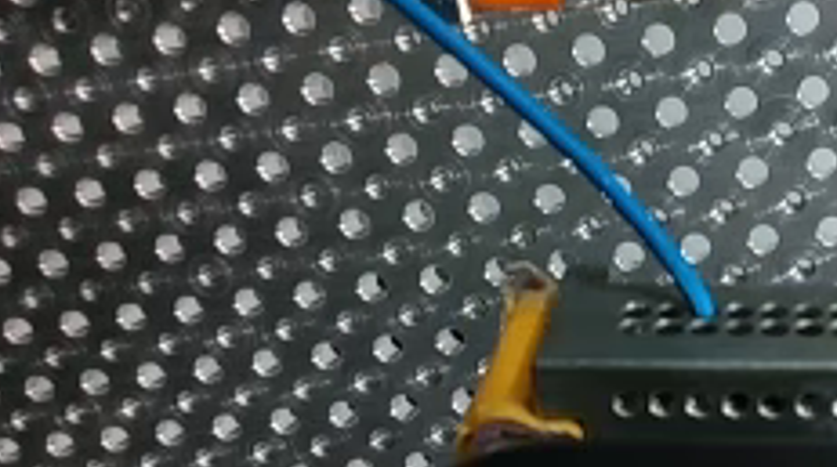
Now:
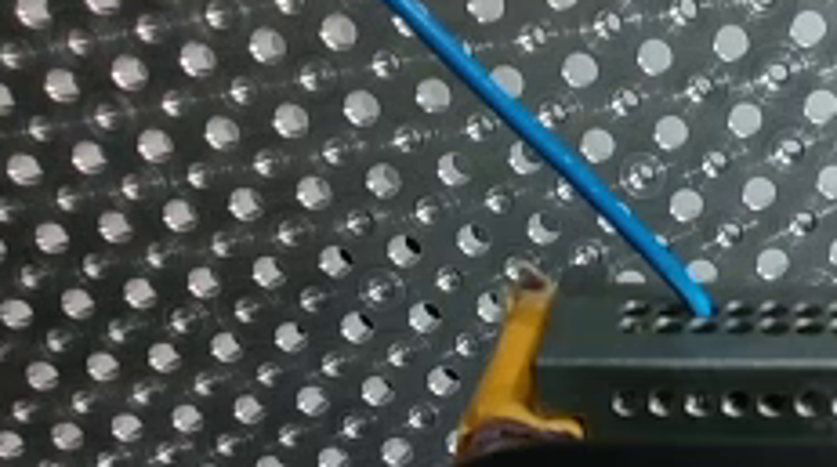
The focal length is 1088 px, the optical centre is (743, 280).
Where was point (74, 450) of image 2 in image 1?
[65, 457]
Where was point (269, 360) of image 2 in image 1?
[245, 382]
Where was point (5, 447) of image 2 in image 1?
[3, 451]
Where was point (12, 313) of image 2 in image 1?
[14, 330]
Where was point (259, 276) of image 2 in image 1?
[239, 305]
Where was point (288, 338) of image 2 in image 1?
[263, 363]
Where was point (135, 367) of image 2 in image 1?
[124, 383]
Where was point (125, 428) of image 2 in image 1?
[112, 439]
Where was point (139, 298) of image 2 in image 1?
[130, 321]
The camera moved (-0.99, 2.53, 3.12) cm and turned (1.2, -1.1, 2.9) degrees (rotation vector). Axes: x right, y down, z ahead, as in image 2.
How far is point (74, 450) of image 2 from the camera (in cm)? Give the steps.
Same point in image 1: (65, 457)
Lens distortion: small
With the camera's turn undone = (65, 457) rotated by (-1.2, 1.1, -2.9) degrees = (101, 512)
Shift in y = 512 - 450 = 62 px
Pixels from centre = 512 - 280 = 232 px
Depth = (focal length * move down - pixels from centre * move ahead) / shift = (1088 * 2.53 - 232 * 3.12) / 62 = (2752.64 - 723.84) / 62 = 2028.8 / 62 = 32.7 cm
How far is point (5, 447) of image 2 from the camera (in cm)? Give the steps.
Same point in image 1: (3, 451)
Lens distortion: small
With the camera's turn undone = (3, 451) rotated by (-1.2, 1.1, -2.9) degrees = (40, 509)
Shift in y = 509 - 447 = 62 px
Pixels from centre = 509 - 280 = 229 px
Depth = (focal length * move down - pixels from centre * move ahead) / shift = (1088 * 2.53 - 229 * 3.12) / 62 = (2752.64 - 714.48) / 62 = 2038.16 / 62 = 32.9 cm
